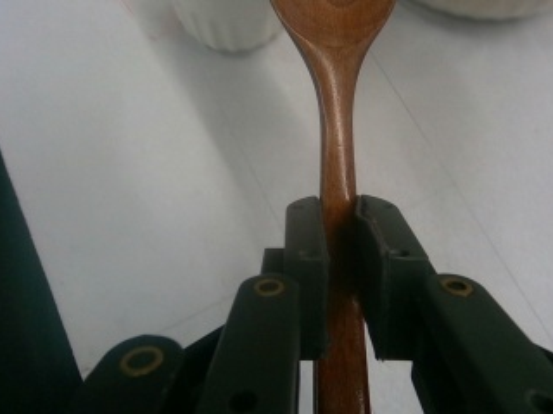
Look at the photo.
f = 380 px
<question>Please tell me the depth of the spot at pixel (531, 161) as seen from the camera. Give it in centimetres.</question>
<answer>19.5 cm.</answer>
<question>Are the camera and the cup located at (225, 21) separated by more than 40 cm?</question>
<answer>No.</answer>
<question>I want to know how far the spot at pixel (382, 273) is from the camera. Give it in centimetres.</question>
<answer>7.3 cm.</answer>
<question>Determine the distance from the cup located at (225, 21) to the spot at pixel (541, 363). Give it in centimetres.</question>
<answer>18.7 cm.</answer>
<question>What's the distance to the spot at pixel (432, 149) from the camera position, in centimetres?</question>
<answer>19.7 cm.</answer>
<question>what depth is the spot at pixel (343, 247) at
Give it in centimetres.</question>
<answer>9.4 cm.</answer>
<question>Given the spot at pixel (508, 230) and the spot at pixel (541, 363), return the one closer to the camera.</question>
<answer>The spot at pixel (541, 363).</answer>
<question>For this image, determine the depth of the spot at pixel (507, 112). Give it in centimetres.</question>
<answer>20.2 cm.</answer>
